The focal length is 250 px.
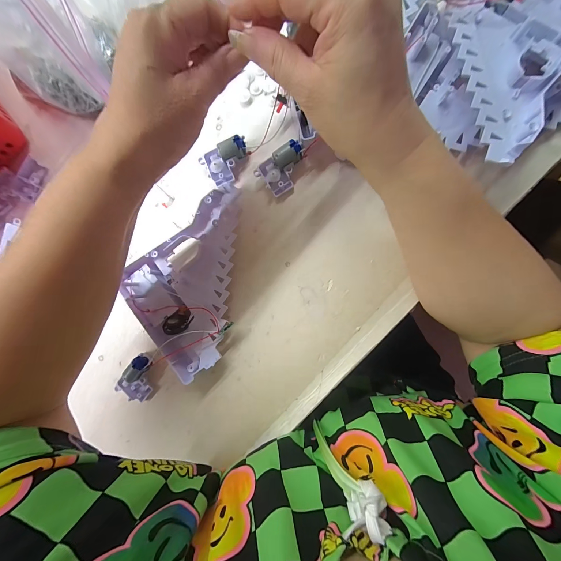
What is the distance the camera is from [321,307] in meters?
0.254

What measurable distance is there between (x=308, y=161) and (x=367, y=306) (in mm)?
158

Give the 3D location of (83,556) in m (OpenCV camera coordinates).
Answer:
(-0.111, 0.155, 0.140)

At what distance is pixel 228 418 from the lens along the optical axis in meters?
0.271

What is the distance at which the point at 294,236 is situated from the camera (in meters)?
0.258

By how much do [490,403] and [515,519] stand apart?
0.247 feet

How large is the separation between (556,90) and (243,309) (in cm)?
33.5

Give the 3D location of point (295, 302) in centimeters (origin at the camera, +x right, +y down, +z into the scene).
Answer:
(1.6, 2.3, 25.8)

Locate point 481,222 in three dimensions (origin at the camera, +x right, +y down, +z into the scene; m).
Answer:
(0.140, -0.040, 0.173)

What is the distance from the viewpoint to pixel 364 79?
12.9 centimetres

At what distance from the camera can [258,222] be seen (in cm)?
26.2

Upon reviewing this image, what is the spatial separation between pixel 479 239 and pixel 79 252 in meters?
0.266

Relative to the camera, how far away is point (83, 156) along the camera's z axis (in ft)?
0.466

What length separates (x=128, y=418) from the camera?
11.35 inches

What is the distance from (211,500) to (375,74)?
1.056 ft

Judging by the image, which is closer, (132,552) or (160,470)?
(132,552)

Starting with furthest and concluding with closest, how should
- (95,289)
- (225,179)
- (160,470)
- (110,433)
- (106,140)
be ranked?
1. (110,433)
2. (225,179)
3. (160,470)
4. (95,289)
5. (106,140)

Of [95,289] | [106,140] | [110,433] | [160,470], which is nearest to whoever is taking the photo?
[106,140]

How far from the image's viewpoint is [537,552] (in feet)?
0.415

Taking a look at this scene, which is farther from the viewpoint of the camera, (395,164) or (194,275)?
(194,275)

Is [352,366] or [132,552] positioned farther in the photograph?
[352,366]

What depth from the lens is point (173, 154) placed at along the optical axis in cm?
16.7

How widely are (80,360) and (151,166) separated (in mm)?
165
